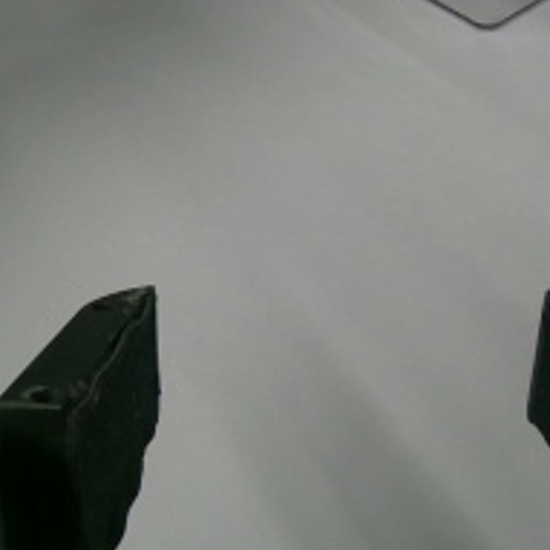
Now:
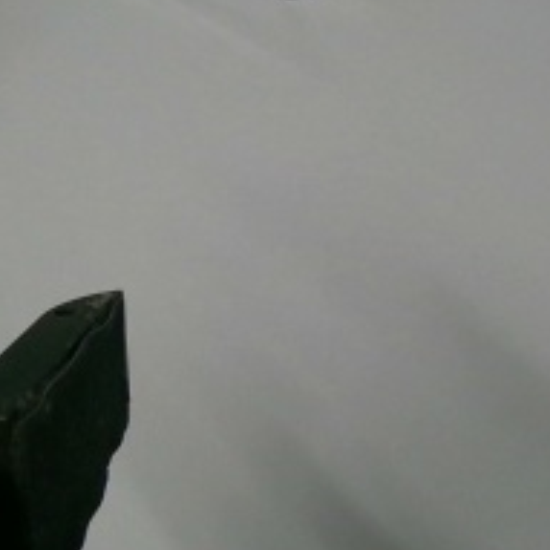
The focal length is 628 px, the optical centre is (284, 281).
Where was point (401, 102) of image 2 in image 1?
out of view
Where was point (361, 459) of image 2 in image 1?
out of view
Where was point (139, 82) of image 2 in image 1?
[324, 110]
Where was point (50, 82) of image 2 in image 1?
[236, 102]
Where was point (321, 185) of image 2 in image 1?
[508, 246]
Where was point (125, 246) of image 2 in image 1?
[303, 285]
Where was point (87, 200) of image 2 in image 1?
[268, 231]
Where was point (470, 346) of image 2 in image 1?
out of view
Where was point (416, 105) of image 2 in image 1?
out of view
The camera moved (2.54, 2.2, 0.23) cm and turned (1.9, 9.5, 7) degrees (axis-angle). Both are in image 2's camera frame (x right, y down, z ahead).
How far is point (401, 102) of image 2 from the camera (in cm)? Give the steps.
Same point in image 1: out of view, so can't triangulate
Depth ~ 23.9 cm
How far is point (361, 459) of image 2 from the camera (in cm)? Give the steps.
Same point in image 1: out of view, so can't triangulate
Depth ~ 16.2 cm
